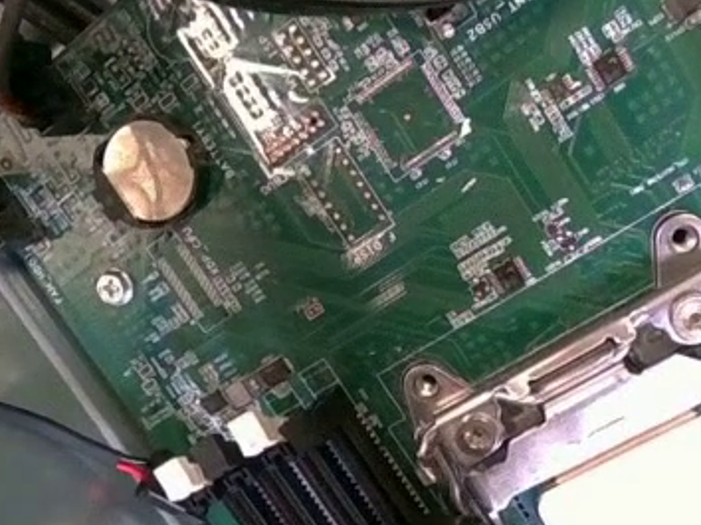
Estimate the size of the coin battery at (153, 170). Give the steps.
Physical size ~ 2.1 cm
Edges: (121, 125), (183, 212)
Size in pixels = sqrt((183 - 121)**2 + (212 - 125)**2) = 107 px
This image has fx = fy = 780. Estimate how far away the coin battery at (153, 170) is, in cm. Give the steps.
Distance from the camera = focal length * physical size / size in pixels = 780 * 2.1 / 107 = 15.3 cm
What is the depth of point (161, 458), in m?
0.164
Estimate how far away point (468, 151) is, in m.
0.146
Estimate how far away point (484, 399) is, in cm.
15.3
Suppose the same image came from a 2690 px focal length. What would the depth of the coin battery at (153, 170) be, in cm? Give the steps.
Distance from the camera = focal length * physical size / size in pixels = 2690 * 2.1 / 107 = 52.8 cm
